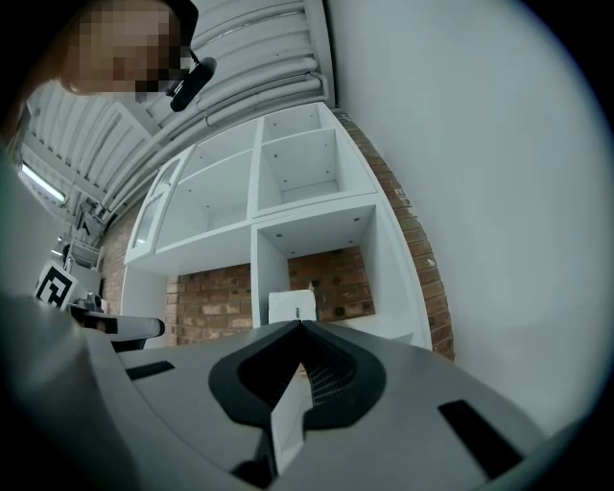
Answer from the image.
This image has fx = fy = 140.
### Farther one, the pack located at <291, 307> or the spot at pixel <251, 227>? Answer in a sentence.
That would be the spot at pixel <251, 227>.

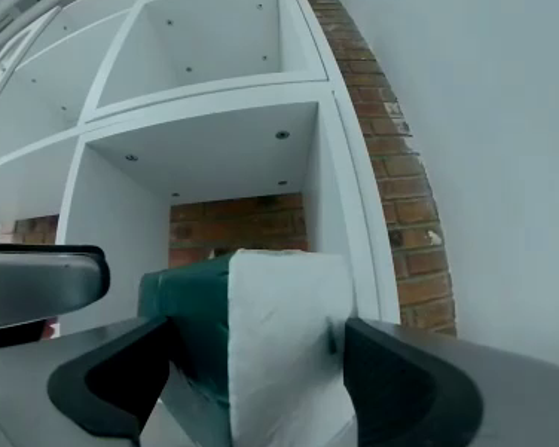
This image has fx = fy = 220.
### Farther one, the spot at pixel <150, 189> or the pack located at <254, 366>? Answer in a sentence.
That would be the spot at pixel <150, 189>.

